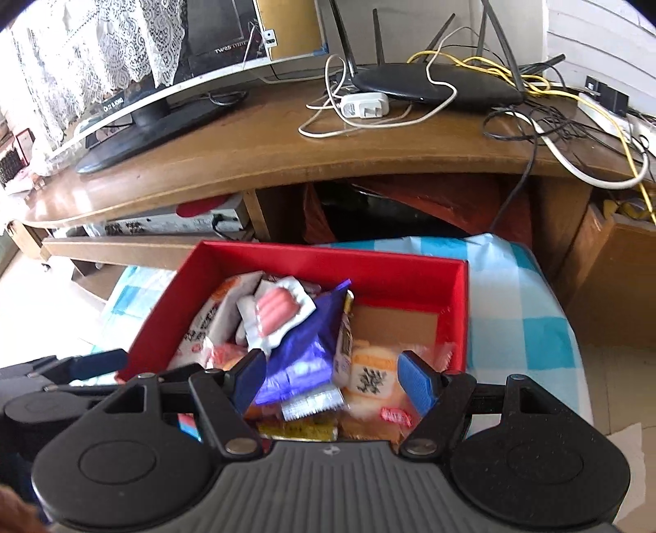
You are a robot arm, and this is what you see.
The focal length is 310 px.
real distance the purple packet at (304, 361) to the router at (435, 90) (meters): 0.338
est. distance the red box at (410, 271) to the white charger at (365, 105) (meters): 0.203
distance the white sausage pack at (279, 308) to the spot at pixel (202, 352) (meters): 0.084
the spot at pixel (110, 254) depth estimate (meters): 0.434
